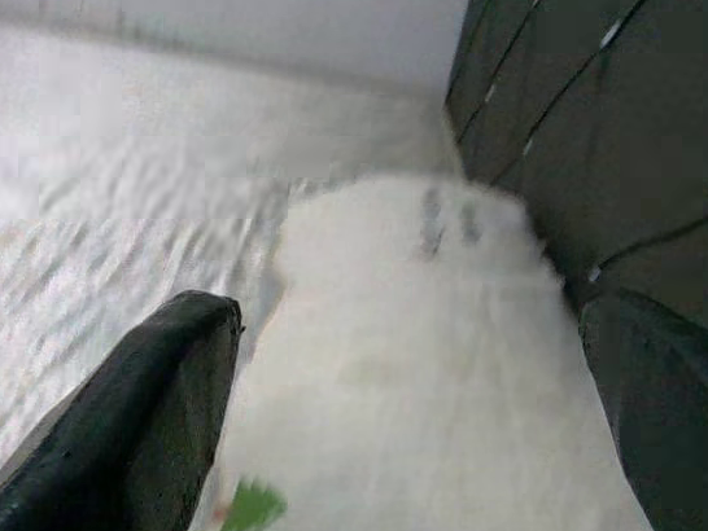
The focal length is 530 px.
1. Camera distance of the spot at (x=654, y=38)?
45.0 cm
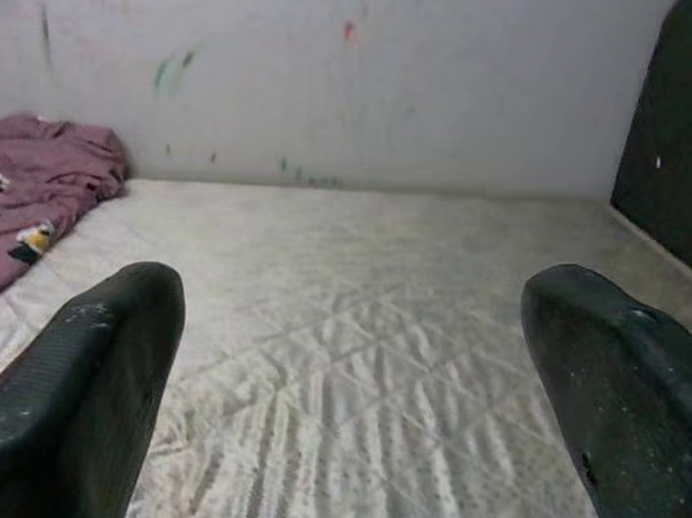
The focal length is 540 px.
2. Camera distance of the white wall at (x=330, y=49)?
124.8 cm
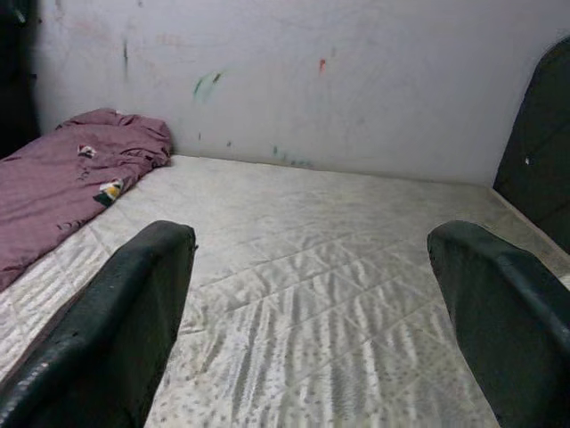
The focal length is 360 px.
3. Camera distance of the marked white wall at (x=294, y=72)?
127.5 cm
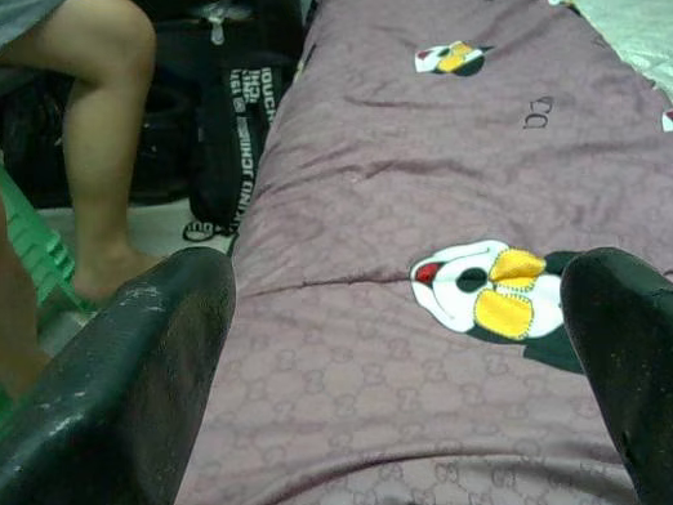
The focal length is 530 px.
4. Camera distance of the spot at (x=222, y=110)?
109.8 cm
